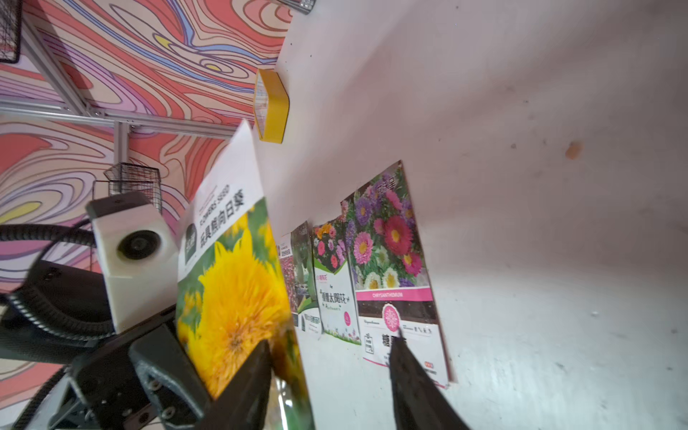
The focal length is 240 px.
Question: What is the two-direction offset between the gripper axis and the sunflower packet near column 233, row 300 in mm?
Answer: 46 mm left / 6 mm up

Question: How far would the fingers have to move in a straight line to touch the mixed-flower packet near column 333, row 281 in mm?
Answer: 249 mm

Question: If we only count the gripper's forward direction, how far is the sunflower packet near column 233, row 300 from the fingertips in mm?
Answer: 19 mm

